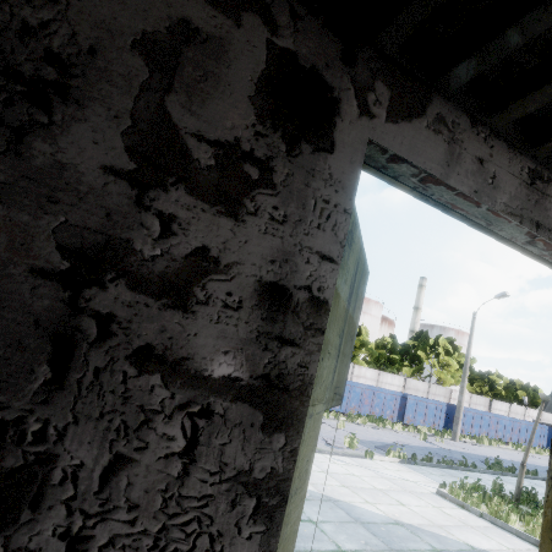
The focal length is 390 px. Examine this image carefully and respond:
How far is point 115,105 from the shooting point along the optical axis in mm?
1895

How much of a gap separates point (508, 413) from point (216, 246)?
159 feet

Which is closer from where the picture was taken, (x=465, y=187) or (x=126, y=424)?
(x=126, y=424)

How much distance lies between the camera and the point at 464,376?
998 inches

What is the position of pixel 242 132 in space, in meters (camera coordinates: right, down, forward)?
(-0.16, -0.74, 2.11)

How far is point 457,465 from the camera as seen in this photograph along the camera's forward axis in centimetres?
1465

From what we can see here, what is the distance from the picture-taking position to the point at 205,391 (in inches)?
74.6

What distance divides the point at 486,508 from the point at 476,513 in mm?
359

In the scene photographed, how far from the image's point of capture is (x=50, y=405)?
167cm

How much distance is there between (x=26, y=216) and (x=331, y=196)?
146cm

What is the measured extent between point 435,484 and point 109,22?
43.1 feet

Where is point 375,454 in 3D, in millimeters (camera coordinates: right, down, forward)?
(3732, 6666, 13873)

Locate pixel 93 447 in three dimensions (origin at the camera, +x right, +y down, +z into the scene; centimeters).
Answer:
(-76, 73, 170)

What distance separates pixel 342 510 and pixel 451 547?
205 cm

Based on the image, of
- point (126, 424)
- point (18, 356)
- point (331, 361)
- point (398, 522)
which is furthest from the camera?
point (398, 522)

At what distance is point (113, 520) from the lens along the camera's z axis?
5.56 feet

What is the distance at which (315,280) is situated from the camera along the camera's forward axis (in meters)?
2.18

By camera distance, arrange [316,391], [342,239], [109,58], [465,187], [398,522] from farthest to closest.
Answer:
[398,522]
[316,391]
[465,187]
[342,239]
[109,58]

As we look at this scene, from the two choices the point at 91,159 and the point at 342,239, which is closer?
the point at 91,159

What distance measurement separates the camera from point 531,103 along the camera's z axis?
2.56 meters

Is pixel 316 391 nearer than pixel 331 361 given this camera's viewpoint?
Yes

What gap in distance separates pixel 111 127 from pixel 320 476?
964 centimetres

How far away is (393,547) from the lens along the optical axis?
605 cm
